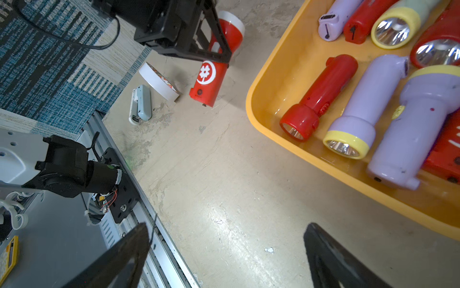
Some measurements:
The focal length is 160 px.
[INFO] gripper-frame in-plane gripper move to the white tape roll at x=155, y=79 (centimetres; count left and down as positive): +16.4, -4.4
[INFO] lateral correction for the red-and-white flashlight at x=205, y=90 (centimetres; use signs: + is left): +3.4
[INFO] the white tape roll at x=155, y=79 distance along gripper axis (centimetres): 32.2
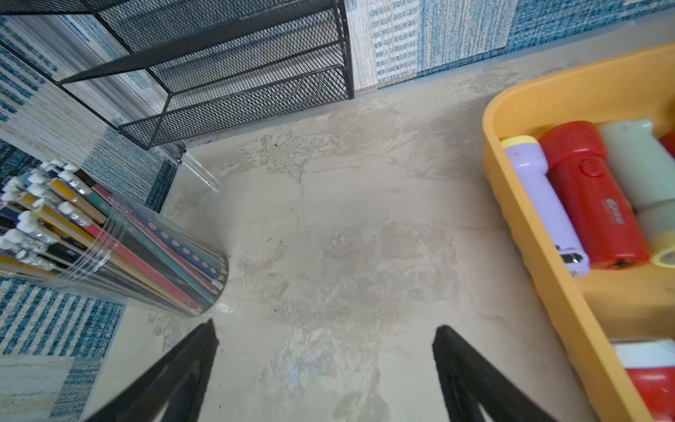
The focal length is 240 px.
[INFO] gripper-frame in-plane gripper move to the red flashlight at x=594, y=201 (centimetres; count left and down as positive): -21.5, -0.5
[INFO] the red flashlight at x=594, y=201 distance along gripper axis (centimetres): 10.8
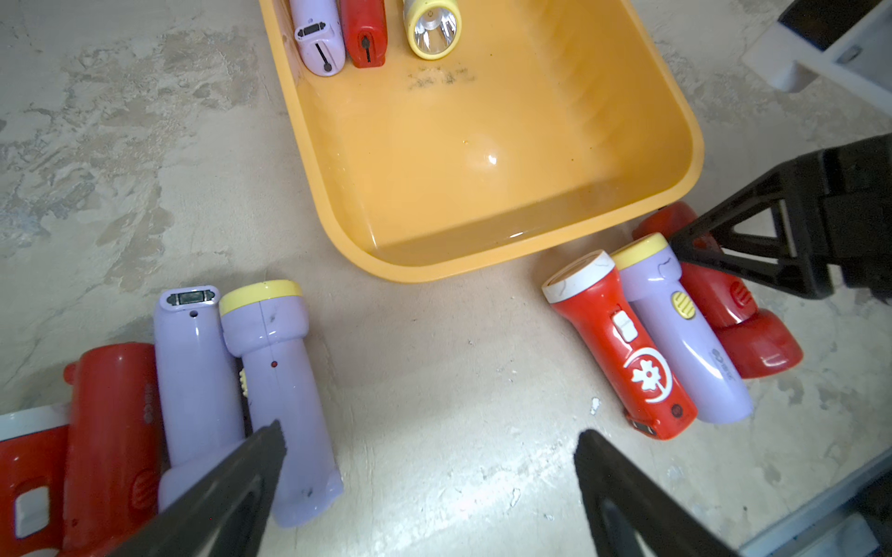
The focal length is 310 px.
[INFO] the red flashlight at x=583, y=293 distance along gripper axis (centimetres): 10.8
